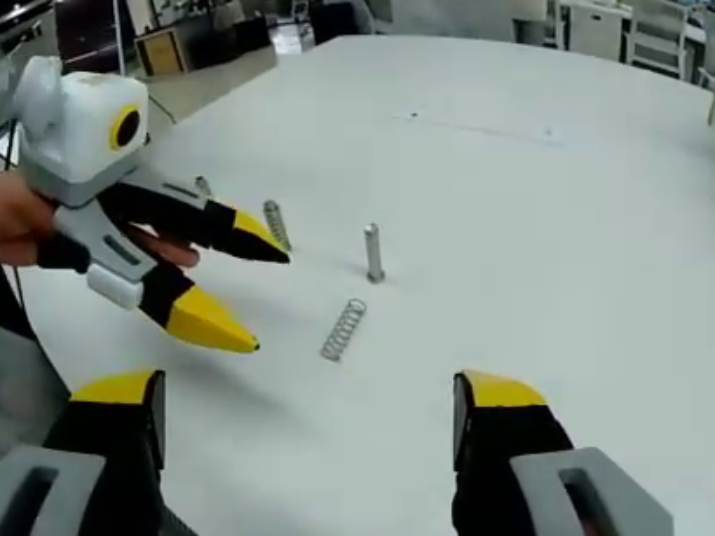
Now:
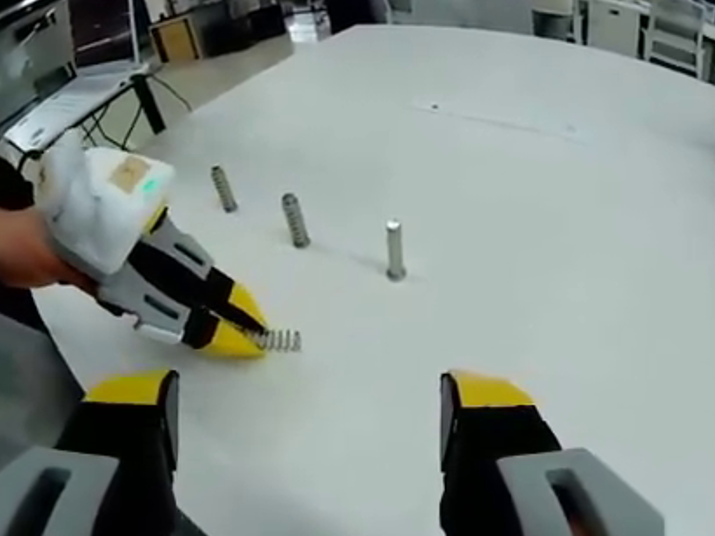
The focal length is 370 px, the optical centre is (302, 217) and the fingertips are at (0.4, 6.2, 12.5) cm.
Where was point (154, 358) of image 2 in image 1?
[140, 358]
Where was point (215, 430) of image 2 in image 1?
[204, 432]
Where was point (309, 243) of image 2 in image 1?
[290, 248]
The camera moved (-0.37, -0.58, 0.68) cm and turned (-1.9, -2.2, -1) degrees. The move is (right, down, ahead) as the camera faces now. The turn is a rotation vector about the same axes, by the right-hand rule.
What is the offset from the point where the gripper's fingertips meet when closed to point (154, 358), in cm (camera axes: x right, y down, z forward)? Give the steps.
Match in image 1: (140, 358)
Lens distortion: too large to triangulate
Depth ≈ 28.9 cm
Right of the camera ≈ -13.0 cm
Down from the camera ≈ 12.4 cm
Offset = (right, down, depth) − fingertips = (-13.0, 12.4, 28.9) − (0.4, 6.2, 12.5) = (-13.4, 6.2, 16.4) cm
Between the fingers? no
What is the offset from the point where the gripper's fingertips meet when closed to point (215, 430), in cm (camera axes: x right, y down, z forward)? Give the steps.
Match in image 1: (204, 432)
Lens distortion: too large to triangulate
Depth ≈ 23.0 cm
Right of the camera ≈ -6.3 cm
Down from the camera ≈ 15.4 cm
Offset = (right, down, depth) − fingertips = (-6.3, 15.4, 23.0) − (0.4, 6.2, 12.5) = (-6.7, 9.2, 10.5) cm
Between the fingers? no
